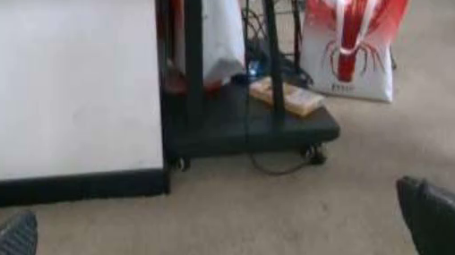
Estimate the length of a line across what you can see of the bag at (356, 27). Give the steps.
True span ≈ 25.5 cm
Edges: (305, 21), (395, 33)
Span in the image = √((395 − 305)² + (33 − 21)²) = 91 px
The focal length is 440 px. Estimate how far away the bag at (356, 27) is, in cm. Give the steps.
Depth = focal length × true span ÷ span in the image = 440 × 25.5 ÷ 91 = 123.3 cm
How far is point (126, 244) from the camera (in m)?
0.843
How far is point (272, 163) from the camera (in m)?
1.072
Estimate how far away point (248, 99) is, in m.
1.141
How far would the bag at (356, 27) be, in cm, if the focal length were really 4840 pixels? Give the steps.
Depth = focal length × true span ÷ span in the image = 4840 × 25.5 ÷ 91 = 1356.3 cm
